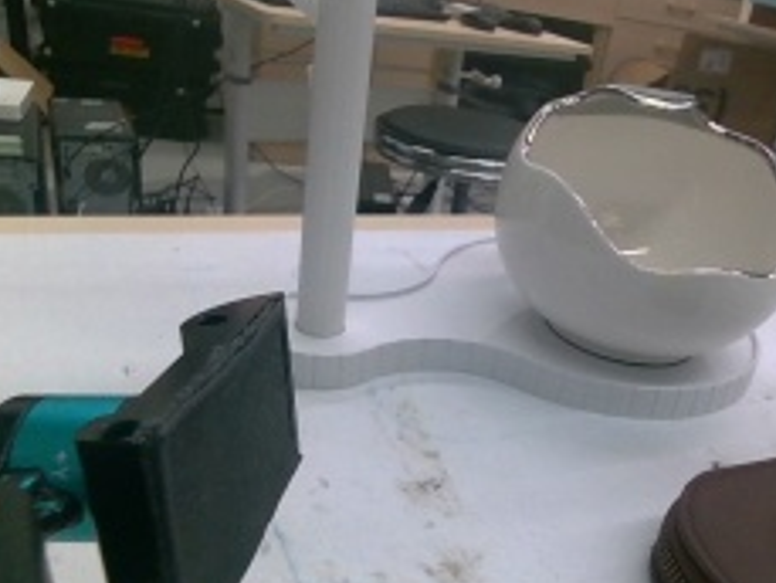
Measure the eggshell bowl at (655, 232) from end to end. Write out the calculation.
Actual size: about 12.8 cm
Edge pixels: (512, 143), (771, 311)
Size in pixels = sqrt((771 - 512)^2 + (311 - 143)^2) = 309 px
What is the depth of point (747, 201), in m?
0.351
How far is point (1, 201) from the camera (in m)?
1.270
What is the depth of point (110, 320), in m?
0.310
